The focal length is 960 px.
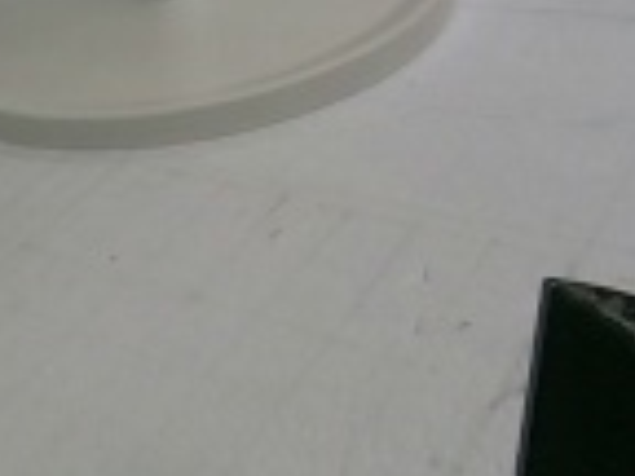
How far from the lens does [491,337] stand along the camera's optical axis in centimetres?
22.7

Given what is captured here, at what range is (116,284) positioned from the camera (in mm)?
252

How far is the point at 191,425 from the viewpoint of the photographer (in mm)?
209

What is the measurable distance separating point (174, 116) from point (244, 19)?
66 mm

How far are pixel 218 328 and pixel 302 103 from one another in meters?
0.104

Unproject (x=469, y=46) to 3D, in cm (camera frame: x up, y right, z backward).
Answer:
(6.3, 4.8, -34.4)

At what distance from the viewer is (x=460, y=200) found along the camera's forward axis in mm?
271

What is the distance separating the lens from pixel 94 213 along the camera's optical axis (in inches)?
11.02

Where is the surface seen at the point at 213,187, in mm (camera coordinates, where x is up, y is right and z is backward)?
(15, -31, -286)

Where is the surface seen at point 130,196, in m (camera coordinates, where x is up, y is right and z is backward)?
(0.013, -0.056, -0.286)

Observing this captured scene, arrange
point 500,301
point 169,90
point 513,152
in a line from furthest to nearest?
point 169,90 → point 513,152 → point 500,301

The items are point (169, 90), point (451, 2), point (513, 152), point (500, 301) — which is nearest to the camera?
point (500, 301)

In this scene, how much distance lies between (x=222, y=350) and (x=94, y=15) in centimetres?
19.5

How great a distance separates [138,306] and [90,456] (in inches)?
2.02

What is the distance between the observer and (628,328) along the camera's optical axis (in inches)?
3.75

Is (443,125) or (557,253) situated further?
(443,125)

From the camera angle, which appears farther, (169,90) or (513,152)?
(169,90)

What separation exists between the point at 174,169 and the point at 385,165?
6.3cm

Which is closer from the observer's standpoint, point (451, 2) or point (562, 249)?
point (562, 249)

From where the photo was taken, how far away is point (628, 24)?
1.134 ft

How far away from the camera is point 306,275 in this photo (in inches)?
9.85

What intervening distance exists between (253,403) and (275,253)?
55 mm

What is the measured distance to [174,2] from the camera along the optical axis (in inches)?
14.72
